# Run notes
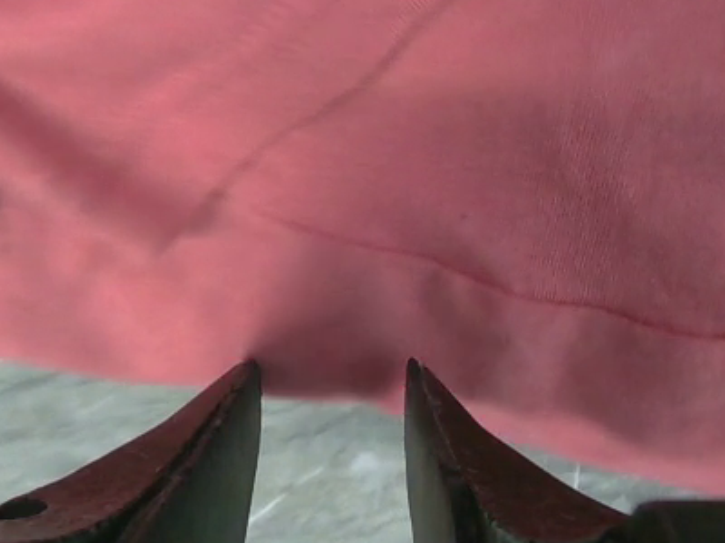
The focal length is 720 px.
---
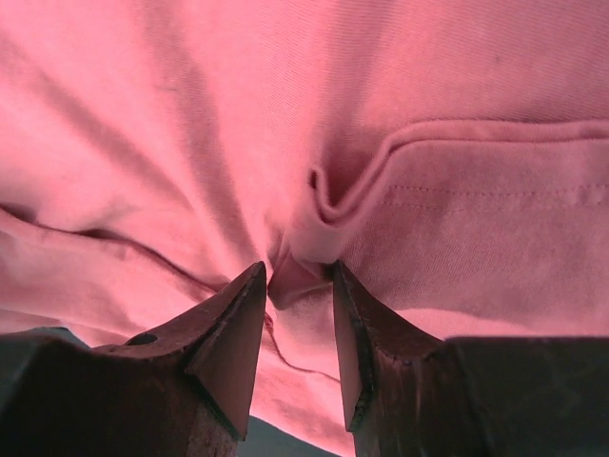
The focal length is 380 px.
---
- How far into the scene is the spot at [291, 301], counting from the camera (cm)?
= 15.9
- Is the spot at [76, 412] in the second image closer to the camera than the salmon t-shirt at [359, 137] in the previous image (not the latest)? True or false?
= true
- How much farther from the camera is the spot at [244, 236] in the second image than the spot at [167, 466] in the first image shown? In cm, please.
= 6.3
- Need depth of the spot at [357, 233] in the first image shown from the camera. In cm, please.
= 15.0
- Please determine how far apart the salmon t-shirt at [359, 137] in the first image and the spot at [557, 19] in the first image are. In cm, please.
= 4.2
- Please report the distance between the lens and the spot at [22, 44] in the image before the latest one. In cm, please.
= 13.0
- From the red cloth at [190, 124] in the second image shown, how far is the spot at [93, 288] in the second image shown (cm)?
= 13.3
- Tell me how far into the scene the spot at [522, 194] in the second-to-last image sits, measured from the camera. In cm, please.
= 14.5
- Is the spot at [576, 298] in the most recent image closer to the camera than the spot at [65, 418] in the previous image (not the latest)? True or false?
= true
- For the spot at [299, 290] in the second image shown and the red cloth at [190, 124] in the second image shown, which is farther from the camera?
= spot at [299, 290] in the second image shown
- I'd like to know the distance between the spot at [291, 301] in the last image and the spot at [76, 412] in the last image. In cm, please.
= 12.2
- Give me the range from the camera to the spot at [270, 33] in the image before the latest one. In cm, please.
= 12.8
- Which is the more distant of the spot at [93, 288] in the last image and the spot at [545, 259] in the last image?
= spot at [93, 288] in the last image
